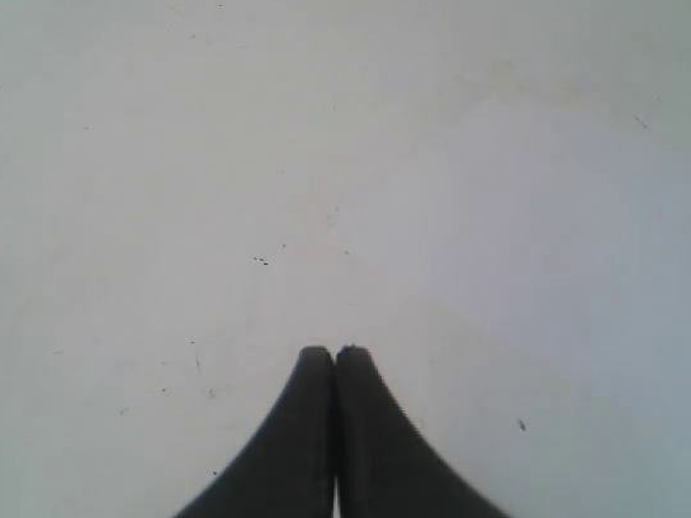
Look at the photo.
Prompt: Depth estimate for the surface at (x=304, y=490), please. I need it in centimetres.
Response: Around 7.3 cm

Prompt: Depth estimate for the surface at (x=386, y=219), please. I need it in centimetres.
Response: Around 34.4 cm

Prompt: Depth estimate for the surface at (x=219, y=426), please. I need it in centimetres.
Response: Around 24.8 cm

